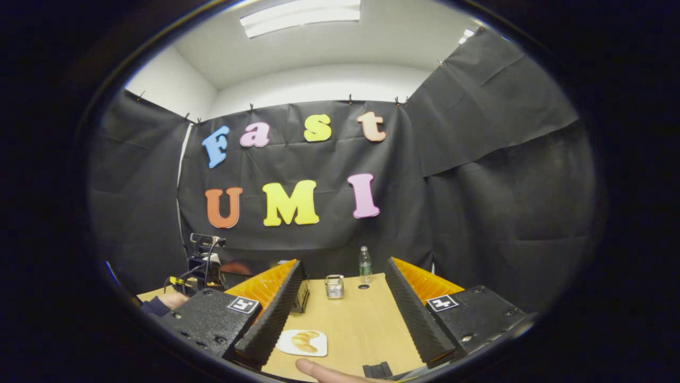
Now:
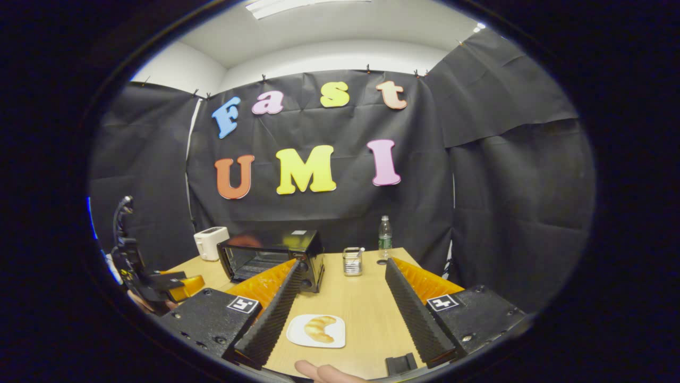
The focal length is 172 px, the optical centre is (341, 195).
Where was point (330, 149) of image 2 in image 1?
[313, 183]
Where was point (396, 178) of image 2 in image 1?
[375, 211]
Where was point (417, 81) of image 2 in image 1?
[397, 109]
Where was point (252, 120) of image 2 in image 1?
[239, 152]
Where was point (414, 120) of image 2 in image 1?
[393, 151]
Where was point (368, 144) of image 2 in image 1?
[349, 179]
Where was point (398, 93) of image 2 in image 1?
[378, 125]
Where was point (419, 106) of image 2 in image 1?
[398, 136]
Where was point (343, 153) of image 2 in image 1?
[325, 188]
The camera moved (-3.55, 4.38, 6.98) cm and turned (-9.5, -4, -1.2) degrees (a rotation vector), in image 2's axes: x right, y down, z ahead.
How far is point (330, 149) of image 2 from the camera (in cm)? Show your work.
Same point in image 1: (313, 183)
Lens distortion: too large to triangulate
Estimated depth ≈ 100.2 cm
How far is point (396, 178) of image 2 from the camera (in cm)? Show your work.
Same point in image 1: (375, 211)
Lens distortion: small
Without the rotation = (375, 211) rotated by (9.5, 4, 1.2) degrees = (388, 183)
Shift in x = 388 - 396 = -8 px, too small to triangulate
Estimated depth ≈ 96.2 cm
